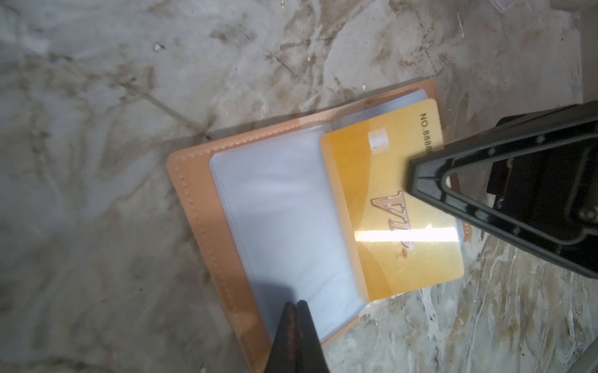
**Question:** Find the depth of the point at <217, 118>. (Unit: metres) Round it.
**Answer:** 0.09 m, roughly.

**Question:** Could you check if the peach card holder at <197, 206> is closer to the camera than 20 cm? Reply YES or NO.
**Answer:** YES.

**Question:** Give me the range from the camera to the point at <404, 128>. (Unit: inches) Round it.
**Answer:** I'd say 4 in.

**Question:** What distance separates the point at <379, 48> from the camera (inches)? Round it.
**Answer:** It's about 5 in away.

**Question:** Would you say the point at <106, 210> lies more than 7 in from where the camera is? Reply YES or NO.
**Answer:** NO.

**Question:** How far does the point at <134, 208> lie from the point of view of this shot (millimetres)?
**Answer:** It's 78 mm away.

